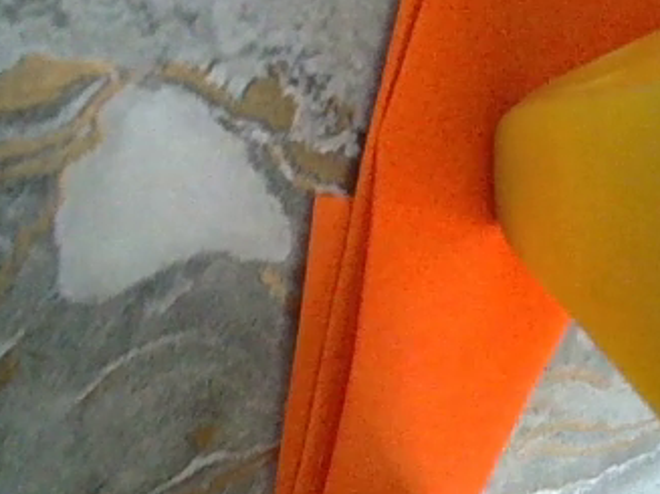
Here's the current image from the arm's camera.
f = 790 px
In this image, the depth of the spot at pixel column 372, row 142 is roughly 80 mm.
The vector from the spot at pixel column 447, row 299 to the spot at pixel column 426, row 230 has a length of 9 mm.
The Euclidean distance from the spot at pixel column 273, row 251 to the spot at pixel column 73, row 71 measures 24 mm.
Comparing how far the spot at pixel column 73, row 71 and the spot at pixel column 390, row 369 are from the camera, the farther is the spot at pixel column 390, row 369.
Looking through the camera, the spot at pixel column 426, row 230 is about 86 mm away.
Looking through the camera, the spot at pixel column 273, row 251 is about 78 mm away.
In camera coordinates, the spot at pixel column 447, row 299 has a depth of 89 mm.
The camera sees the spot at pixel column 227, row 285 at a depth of 77 mm.
